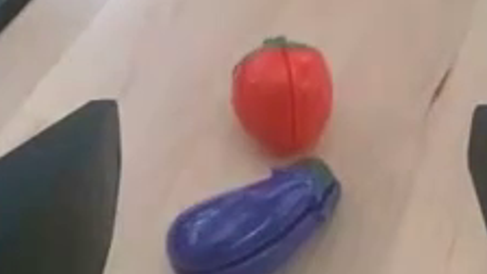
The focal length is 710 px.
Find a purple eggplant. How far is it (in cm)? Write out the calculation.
Pixel: (240, 233)
Edge pixels: (237, 189), (277, 269)
Size in pixels = √((277 − 237)² + (269 − 189)²) = 89 px
True size ≈ 3.1 cm
Distance from the camera = focal length × true size ÷ size in pixels = 710 × 3.1 ÷ 89 = 24.7 cm
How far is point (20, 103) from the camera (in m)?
0.35
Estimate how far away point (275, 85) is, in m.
0.29
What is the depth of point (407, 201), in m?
0.28
